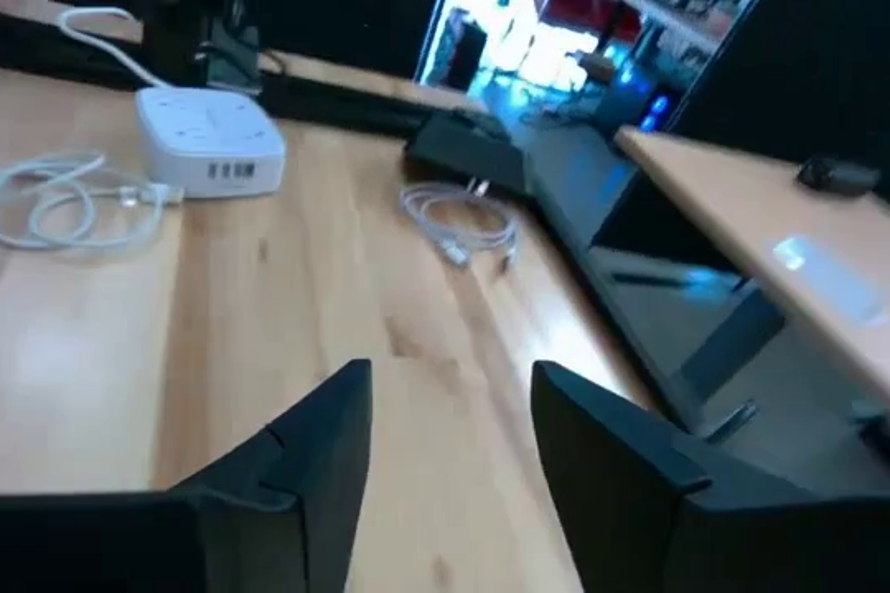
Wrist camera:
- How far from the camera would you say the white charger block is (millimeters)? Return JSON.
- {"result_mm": 407}
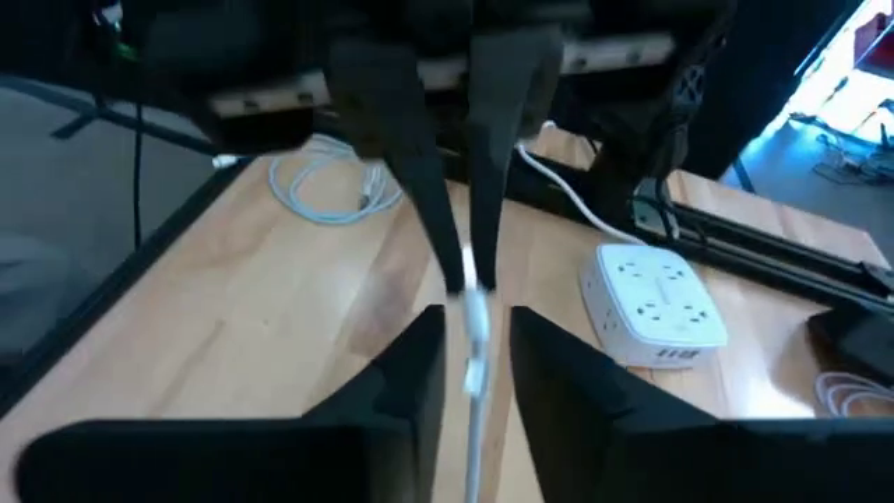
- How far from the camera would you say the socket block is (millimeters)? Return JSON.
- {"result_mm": 380}
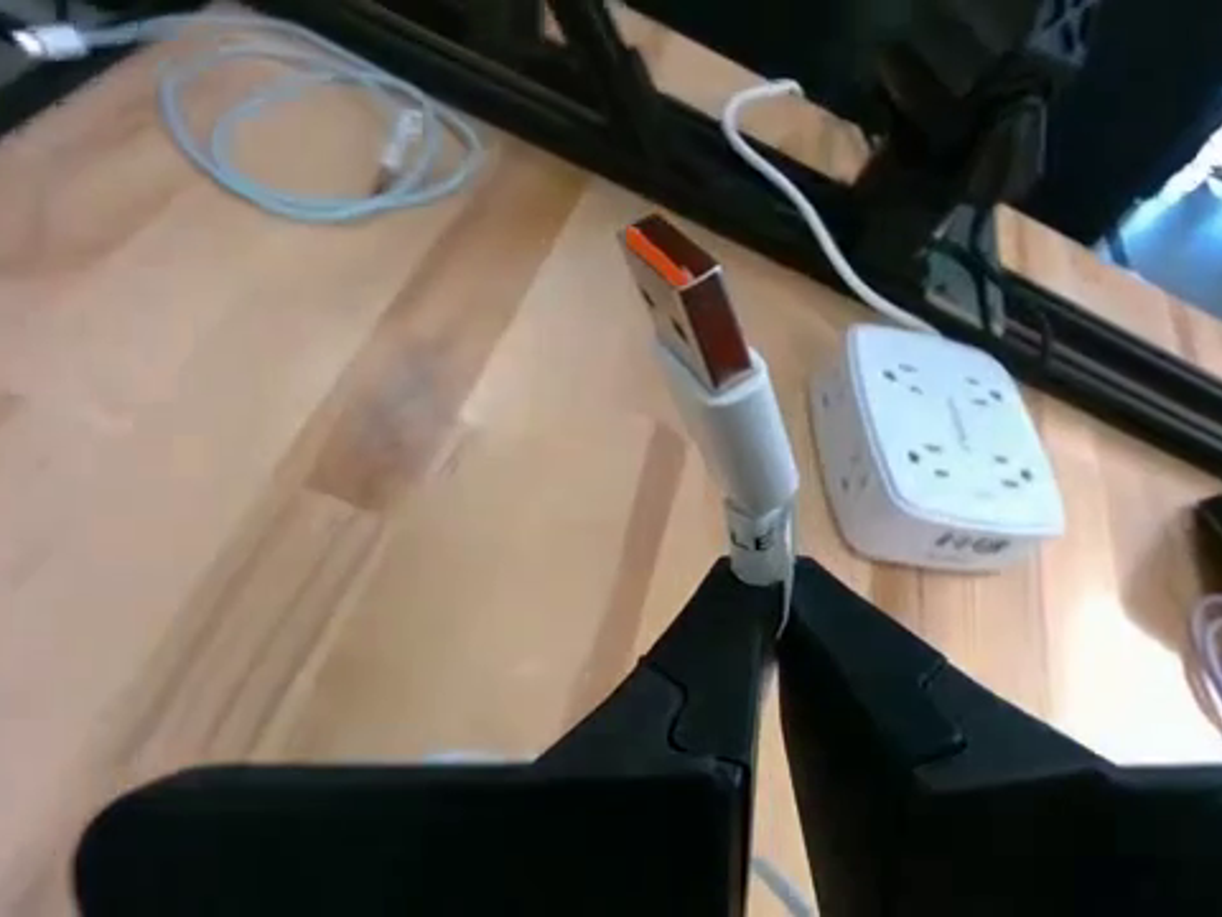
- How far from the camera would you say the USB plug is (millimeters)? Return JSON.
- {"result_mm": 86}
